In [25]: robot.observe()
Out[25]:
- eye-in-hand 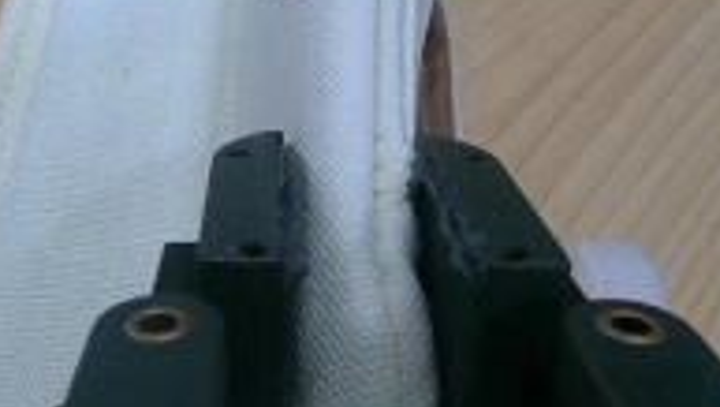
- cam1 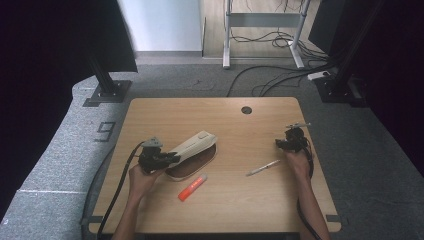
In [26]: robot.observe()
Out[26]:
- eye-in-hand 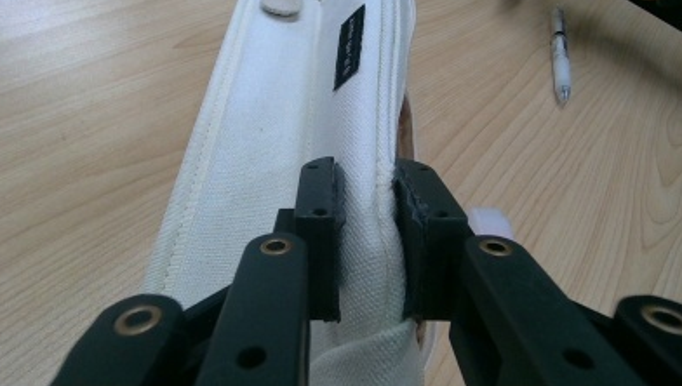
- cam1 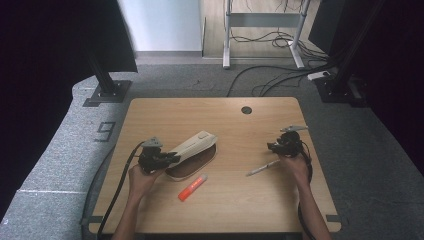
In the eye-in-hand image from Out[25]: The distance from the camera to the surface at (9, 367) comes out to 15.1 cm.
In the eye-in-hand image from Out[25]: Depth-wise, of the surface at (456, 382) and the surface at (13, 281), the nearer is the surface at (456, 382).
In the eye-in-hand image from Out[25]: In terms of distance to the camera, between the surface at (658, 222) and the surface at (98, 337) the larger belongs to the surface at (658, 222).
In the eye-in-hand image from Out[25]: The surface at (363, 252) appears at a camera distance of 10.1 cm.
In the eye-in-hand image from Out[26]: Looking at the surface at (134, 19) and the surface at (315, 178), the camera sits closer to the surface at (315, 178).
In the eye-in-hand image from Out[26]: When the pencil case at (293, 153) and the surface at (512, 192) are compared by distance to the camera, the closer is the pencil case at (293, 153).
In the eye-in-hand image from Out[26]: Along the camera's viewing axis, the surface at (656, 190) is 26.2 cm out.
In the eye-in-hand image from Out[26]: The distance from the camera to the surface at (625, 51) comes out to 37.0 cm.
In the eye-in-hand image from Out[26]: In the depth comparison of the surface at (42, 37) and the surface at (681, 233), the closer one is the surface at (42, 37).
